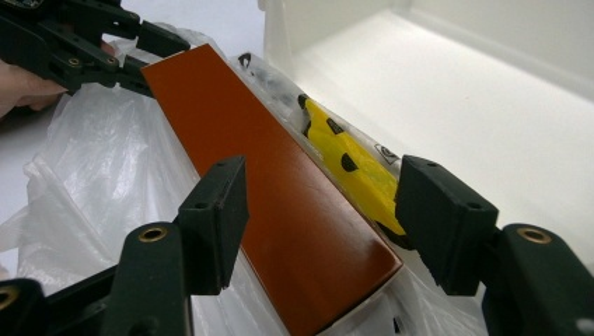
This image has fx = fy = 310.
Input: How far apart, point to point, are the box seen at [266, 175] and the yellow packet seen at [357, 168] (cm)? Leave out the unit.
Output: 4.6
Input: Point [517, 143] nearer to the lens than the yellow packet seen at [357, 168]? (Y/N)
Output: N
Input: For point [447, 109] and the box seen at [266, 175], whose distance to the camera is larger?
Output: point [447, 109]
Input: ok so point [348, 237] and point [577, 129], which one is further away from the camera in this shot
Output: point [577, 129]
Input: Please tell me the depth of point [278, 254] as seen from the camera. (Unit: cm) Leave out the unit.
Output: 11.0
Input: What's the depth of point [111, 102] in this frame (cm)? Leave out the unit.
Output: 24.8
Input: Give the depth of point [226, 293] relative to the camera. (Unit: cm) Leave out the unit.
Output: 15.8
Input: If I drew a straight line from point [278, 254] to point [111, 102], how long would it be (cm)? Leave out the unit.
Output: 21.7
